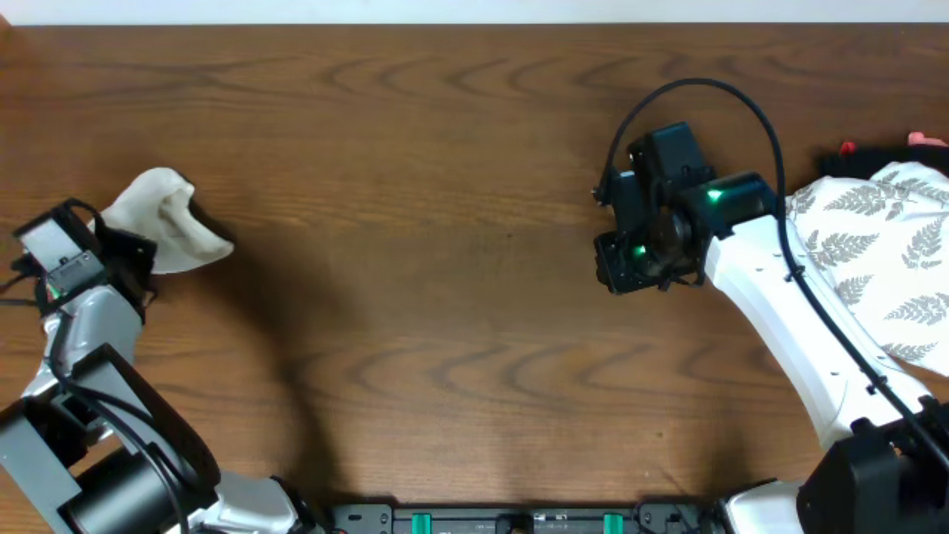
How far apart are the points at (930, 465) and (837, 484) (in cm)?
8.6
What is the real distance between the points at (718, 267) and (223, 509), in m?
0.437
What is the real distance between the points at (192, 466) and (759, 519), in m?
0.492
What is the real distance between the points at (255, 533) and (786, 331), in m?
0.484
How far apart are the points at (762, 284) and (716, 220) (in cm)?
6.5
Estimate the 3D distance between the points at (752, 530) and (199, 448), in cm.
50.1
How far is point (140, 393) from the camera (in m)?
0.459
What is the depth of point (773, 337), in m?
0.500
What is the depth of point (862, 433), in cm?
41.4
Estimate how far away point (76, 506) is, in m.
0.444
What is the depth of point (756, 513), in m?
0.626
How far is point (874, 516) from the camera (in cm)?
41.8
